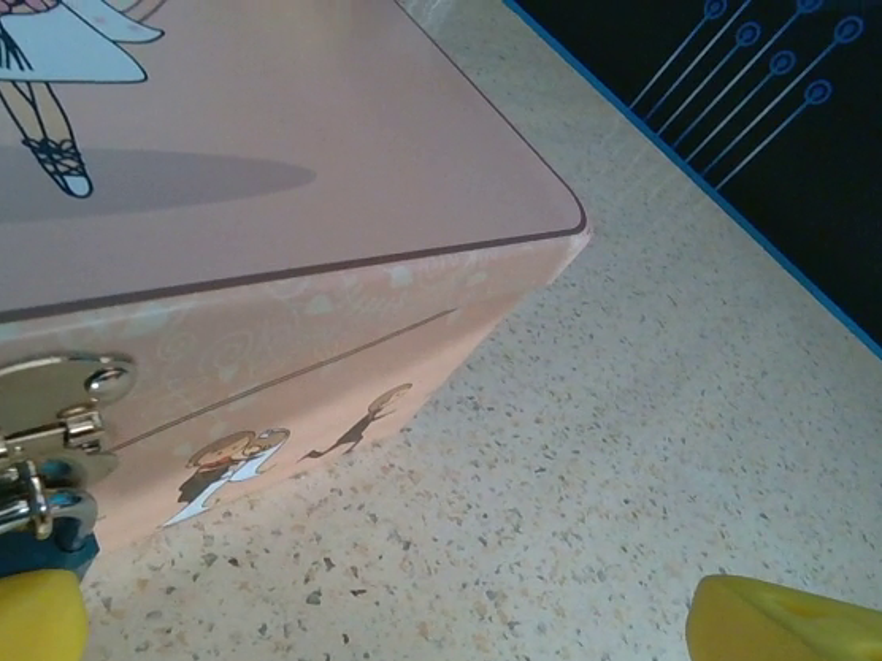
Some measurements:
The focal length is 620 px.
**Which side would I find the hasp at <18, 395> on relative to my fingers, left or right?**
left

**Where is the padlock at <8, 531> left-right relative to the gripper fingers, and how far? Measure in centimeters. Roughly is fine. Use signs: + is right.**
-5

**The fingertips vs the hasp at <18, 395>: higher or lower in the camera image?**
lower

